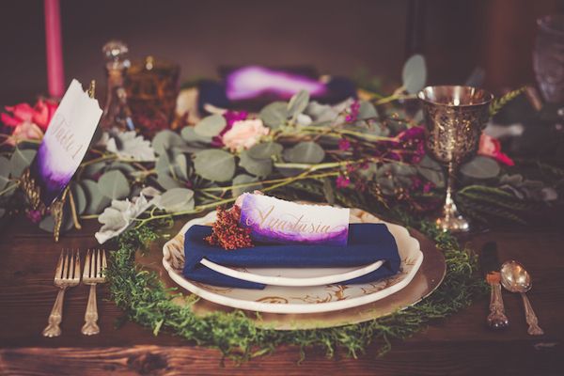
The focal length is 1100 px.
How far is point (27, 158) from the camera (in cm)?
144.6
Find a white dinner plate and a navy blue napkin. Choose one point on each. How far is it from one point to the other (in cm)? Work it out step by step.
White dinner plate: pixel (298, 294), depth ≈ 115.7 cm
Navy blue napkin: pixel (292, 256), depth ≈ 118.9 cm
Offset across the image ≈ 3.9 cm
Depth offset = 118.9 - 115.7 = 3.2 cm
Distance = sqrt(offset across the image^2 + depth offset^2) = sqrt(3.9^2 + 3.2^2) = 5.0 cm
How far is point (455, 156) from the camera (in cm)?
137.5
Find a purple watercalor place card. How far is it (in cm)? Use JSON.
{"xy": [65, 142], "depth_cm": 131.7}
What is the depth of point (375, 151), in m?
1.516
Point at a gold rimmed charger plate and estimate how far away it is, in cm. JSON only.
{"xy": [339, 317], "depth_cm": 112.7}
